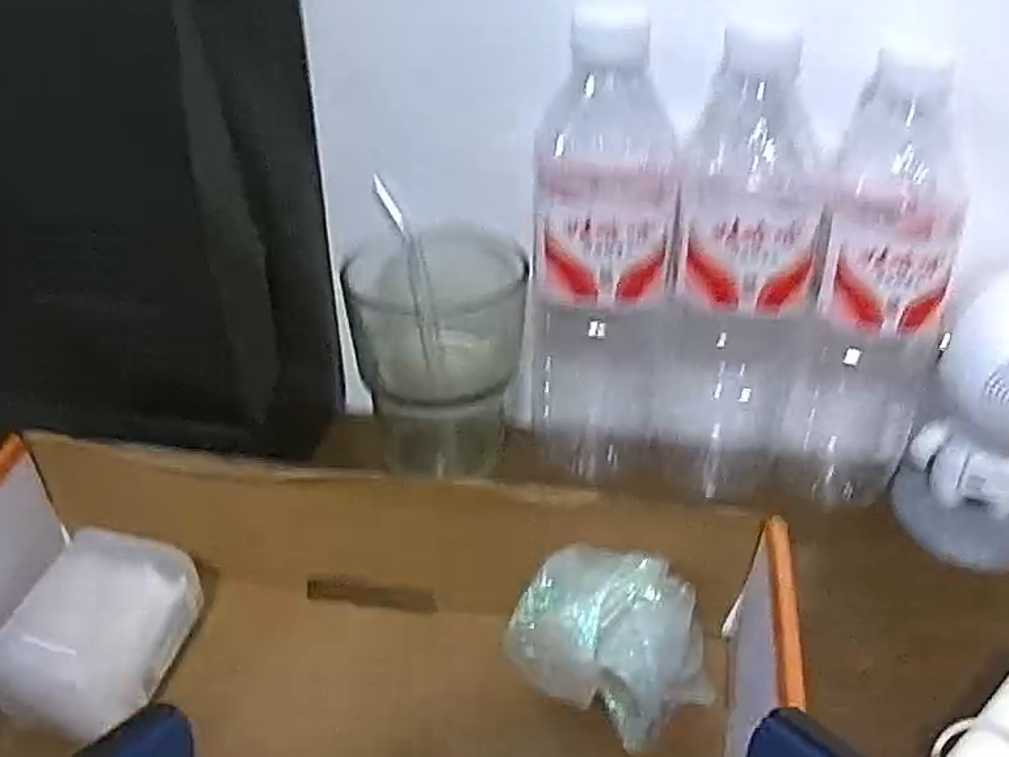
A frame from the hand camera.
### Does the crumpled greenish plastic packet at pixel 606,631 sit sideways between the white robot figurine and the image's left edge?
Yes

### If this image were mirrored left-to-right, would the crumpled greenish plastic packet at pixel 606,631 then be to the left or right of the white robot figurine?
Right

